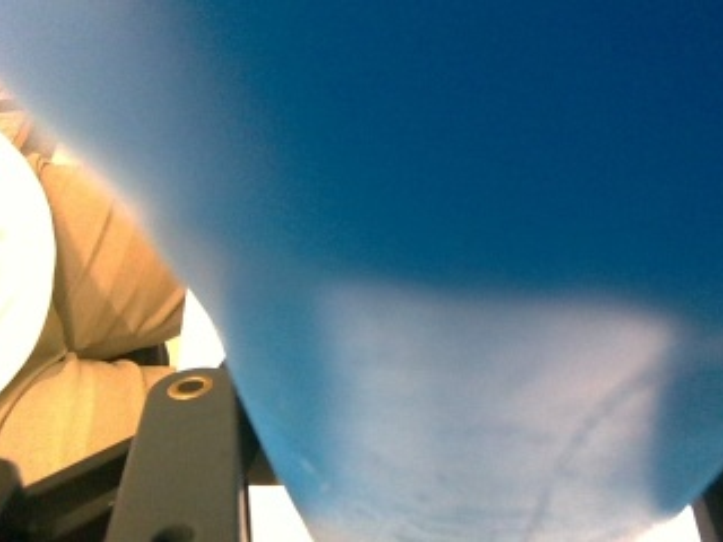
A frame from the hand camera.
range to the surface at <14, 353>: 30.5 cm
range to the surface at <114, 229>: 40.1 cm
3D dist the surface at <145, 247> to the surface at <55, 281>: 6.6 cm
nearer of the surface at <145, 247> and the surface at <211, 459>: the surface at <211, 459>
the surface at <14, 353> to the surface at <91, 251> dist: 10.4 cm
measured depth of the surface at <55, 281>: 37.2 cm
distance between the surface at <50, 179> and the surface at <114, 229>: 5.9 cm
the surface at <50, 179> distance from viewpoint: 39.6 cm
